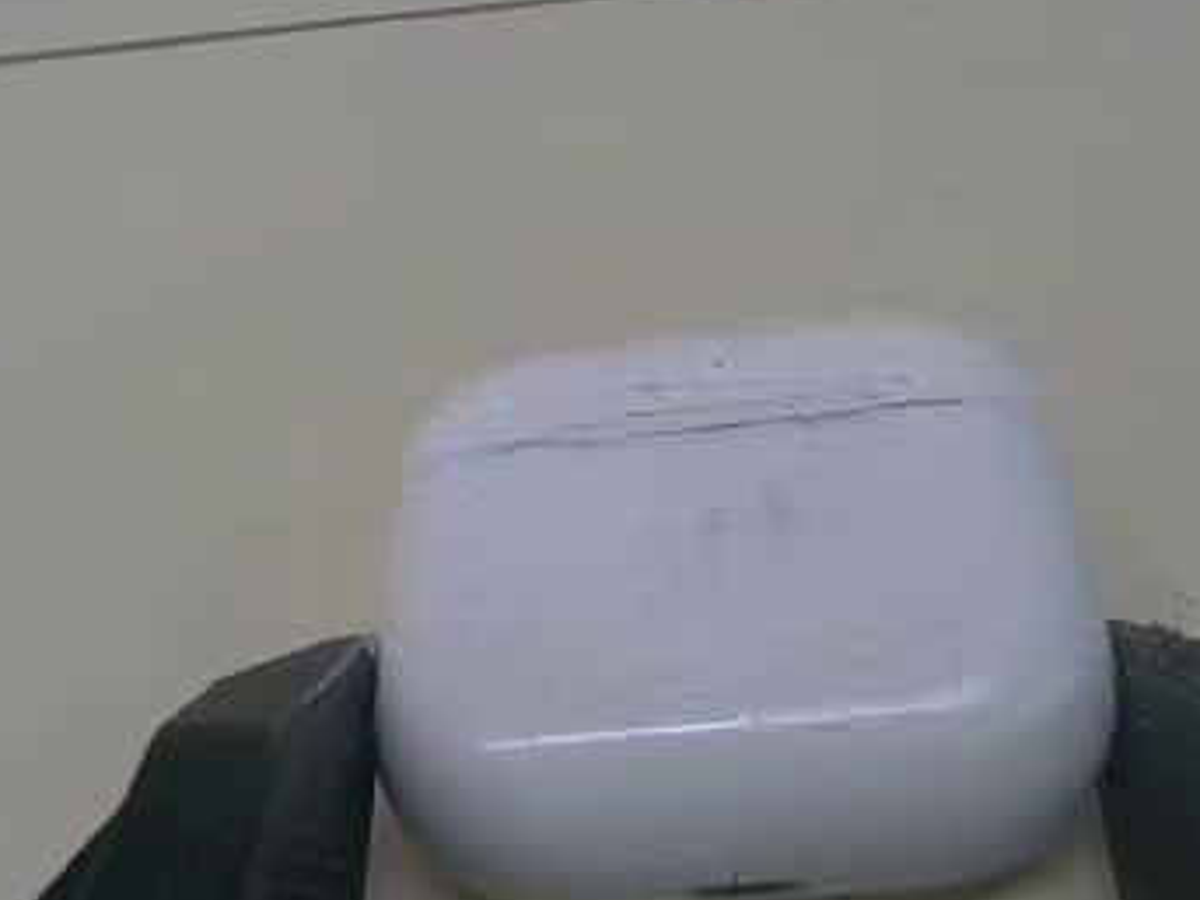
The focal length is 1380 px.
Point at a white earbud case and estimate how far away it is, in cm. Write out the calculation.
Position in the image: (732, 618)
Edge pixels: (384, 637), (1090, 600)
Apparent span = sqrt((1090 - 384)**2 + (637 - 600)**2) = 707 px
True span ~ 4.7 cm
Distance from the camera = focal length * true span / apparent span = 1380 * 4.7 / 707 = 9.2 cm
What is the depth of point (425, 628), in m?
0.093
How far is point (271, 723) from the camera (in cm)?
7.9
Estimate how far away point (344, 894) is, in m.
0.084
